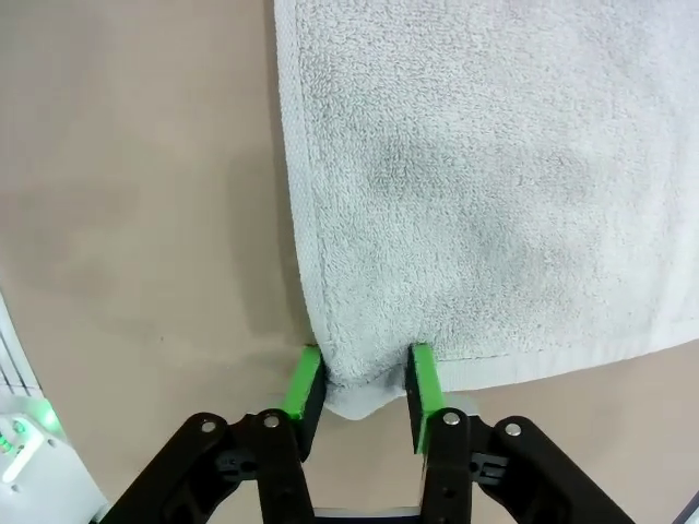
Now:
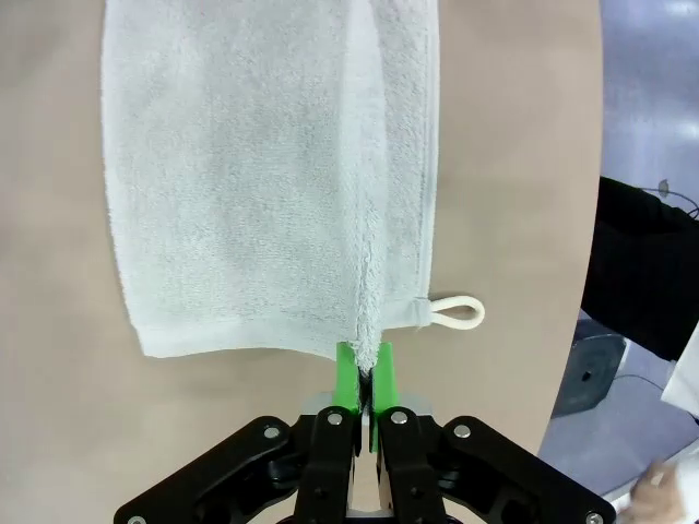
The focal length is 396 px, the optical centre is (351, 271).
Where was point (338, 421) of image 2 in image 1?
on the gripper
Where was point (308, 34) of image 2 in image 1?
out of view
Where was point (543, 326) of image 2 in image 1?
out of view
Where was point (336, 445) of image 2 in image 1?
on the gripper
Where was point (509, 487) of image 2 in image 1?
on the gripper
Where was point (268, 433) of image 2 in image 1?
on the gripper
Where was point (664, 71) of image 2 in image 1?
out of view
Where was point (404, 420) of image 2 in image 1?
on the gripper
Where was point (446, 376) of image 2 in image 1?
out of view
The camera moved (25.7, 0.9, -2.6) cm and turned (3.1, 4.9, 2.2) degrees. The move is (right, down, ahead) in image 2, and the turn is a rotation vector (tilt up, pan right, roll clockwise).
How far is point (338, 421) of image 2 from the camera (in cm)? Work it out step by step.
Match in image 1: it moves with the camera, so can't triangulate
Depth by eye ≈ 10.1 cm
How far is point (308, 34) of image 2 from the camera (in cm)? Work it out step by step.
Match in image 1: out of view, so can't triangulate
Depth by eye ≈ 16.7 cm
